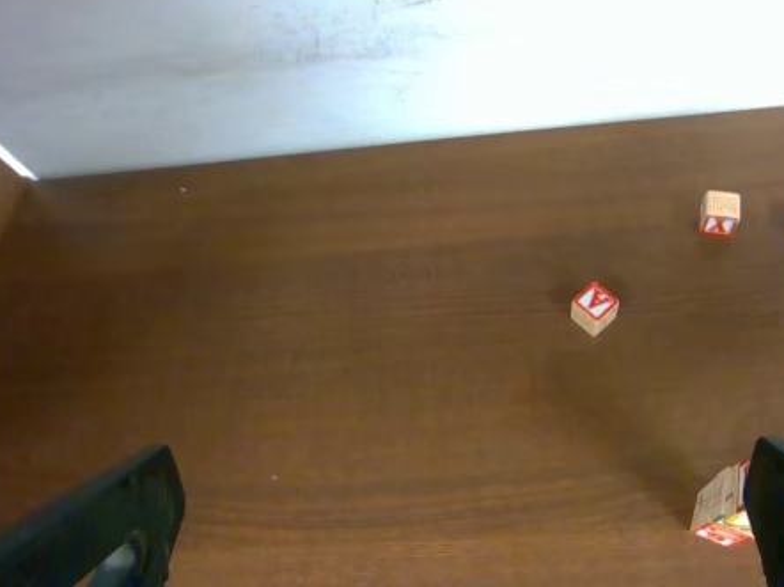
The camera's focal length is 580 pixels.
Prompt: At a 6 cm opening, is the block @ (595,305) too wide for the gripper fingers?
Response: No.

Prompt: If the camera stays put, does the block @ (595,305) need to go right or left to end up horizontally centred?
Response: Left.

